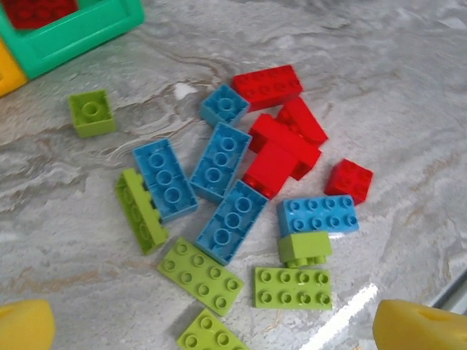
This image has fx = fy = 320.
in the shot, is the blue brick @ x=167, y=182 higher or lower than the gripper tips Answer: The blue brick @ x=167, y=182 is higher in the shot.
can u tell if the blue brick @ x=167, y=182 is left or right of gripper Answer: Left, as far as I can tell.
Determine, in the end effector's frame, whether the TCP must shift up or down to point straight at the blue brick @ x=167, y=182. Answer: Move the gripper down.
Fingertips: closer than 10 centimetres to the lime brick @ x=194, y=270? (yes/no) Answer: No
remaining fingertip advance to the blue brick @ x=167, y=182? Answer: Approximately 177 millimetres.
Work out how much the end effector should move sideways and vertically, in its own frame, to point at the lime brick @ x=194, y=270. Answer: It's 14 millimetres to the left and 89 millimetres down in the gripper's frame.
